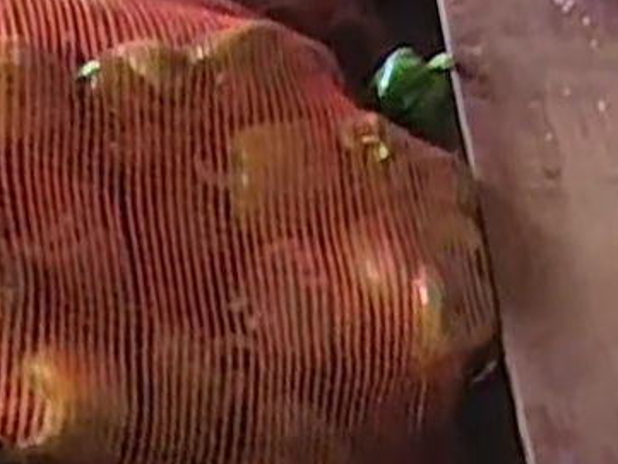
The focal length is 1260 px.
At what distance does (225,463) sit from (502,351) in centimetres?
17.2

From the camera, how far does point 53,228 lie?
65.6cm

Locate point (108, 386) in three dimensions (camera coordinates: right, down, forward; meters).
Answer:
(-0.101, 0.078, 0.629)

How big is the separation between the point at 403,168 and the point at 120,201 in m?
0.17

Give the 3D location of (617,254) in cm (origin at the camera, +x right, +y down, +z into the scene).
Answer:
(18.9, 1.4, 79.1)

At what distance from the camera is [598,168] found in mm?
851

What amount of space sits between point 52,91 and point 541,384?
1.036ft

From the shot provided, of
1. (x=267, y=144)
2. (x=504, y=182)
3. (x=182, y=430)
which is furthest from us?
(x=504, y=182)

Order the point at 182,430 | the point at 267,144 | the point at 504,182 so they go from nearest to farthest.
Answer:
the point at 182,430
the point at 267,144
the point at 504,182

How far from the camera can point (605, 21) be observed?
99.3 centimetres

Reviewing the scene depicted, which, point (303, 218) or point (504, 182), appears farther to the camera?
point (504, 182)

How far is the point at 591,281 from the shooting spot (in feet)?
2.55

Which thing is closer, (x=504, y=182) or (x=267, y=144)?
(x=267, y=144)

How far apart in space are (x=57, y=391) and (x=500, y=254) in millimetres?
300

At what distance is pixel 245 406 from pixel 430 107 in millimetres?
328

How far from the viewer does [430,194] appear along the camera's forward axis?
2.482ft

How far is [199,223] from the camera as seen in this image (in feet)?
2.33

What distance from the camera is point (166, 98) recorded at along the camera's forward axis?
73.1 centimetres

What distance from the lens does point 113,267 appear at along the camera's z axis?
66.7 cm

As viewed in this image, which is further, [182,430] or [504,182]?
[504,182]

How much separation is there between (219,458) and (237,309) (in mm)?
83

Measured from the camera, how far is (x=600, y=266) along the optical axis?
0.79 m

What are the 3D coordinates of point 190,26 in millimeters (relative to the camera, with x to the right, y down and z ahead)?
(-75, -130, 793)
